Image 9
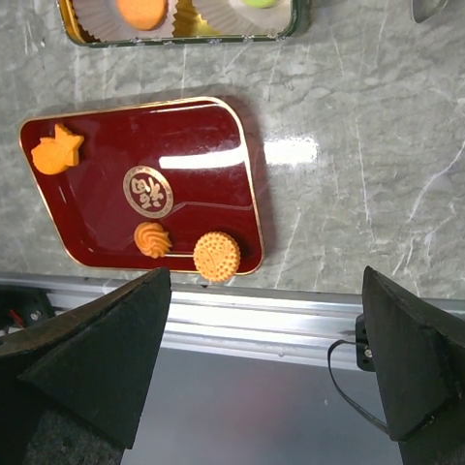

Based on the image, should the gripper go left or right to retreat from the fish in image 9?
right
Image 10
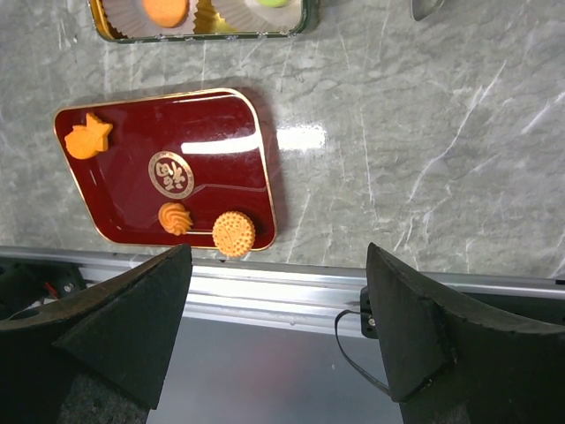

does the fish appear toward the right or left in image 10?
left
